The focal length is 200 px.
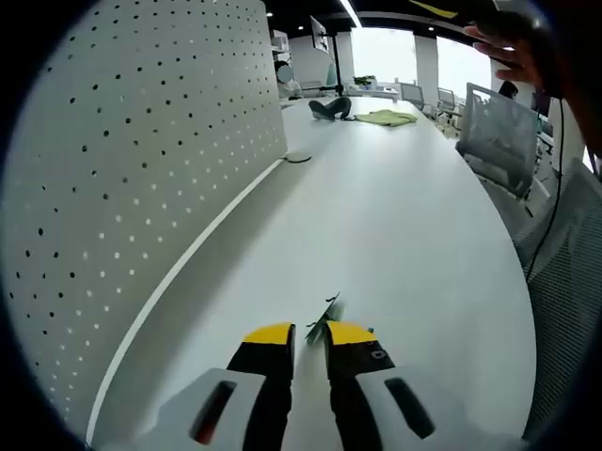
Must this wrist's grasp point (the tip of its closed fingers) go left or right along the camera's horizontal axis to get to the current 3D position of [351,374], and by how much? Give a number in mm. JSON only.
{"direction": "right", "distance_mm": 20}

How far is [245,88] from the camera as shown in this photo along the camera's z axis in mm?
241

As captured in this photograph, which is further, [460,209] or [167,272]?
[460,209]

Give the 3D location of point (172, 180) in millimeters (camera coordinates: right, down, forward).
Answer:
(-147, -54, 179)

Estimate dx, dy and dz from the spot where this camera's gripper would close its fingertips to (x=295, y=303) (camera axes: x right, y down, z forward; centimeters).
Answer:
(-0.6, 1.3, 4.0)

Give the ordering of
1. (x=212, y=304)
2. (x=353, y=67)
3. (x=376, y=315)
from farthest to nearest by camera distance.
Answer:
(x=353, y=67)
(x=212, y=304)
(x=376, y=315)

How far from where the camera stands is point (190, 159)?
19.6 cm

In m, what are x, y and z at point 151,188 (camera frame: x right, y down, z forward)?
(-0.158, -0.043, 0.156)

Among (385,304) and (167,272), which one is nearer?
(385,304)

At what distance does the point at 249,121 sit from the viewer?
27.7 cm

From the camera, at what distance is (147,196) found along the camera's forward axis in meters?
0.152

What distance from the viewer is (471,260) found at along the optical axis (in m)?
0.162

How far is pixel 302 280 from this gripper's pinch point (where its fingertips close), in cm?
5.7

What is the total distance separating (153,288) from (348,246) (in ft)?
0.741

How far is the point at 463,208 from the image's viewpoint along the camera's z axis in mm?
226

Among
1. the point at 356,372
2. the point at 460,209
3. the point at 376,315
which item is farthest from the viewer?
the point at 460,209

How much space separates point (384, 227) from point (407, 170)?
174 millimetres

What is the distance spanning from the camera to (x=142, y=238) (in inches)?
6.05

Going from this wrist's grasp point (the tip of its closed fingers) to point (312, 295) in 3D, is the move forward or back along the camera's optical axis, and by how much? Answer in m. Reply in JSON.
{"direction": "forward", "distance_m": 0.044}

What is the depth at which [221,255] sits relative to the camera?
0.217 metres

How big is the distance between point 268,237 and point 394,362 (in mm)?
184

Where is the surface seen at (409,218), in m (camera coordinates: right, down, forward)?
(0.130, -0.015, 0.225)

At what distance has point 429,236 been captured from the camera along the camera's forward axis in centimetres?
19.9

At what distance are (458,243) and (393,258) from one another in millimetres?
92

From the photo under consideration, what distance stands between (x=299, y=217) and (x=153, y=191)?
177 mm

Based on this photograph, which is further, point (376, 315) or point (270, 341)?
point (376, 315)

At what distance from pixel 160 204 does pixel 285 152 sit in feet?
0.980
